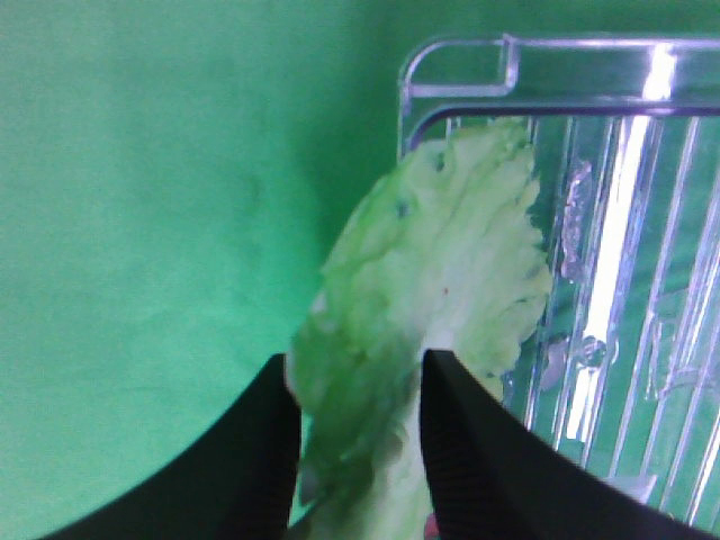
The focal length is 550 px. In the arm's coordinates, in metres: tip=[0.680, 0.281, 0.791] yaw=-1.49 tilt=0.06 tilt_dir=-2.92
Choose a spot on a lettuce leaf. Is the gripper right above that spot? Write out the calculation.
Lettuce leaf: at (439, 281)
Where the gripper would land: (357, 391)
Error right in the picture ≈ 0.017 m
Error up in the picture ≈ 0.022 m
Picture right, in the arm's axes = (cos(yaw), sin(yaw)) = (cos(-1.49), sin(-1.49)) = (0.081, -0.997)
Picture up, in the arm's axes = (-sin(yaw), cos(yaw)) = (0.997, 0.081)
Move = error right × picture right + error up × picture up = 0.017 × (0.081, -0.997) + 0.022 × (0.997, 0.081) = (0.023, -0.015) m
Goal = tip + move = (0.680, 0.281) + (0.023, -0.015) = (0.703, 0.266) m
Distance to move = √(0.023² + (-0.015)²) = 0.027 m
Lined up (within 0.02 m)? 0.027 ≥ 0.02, so no
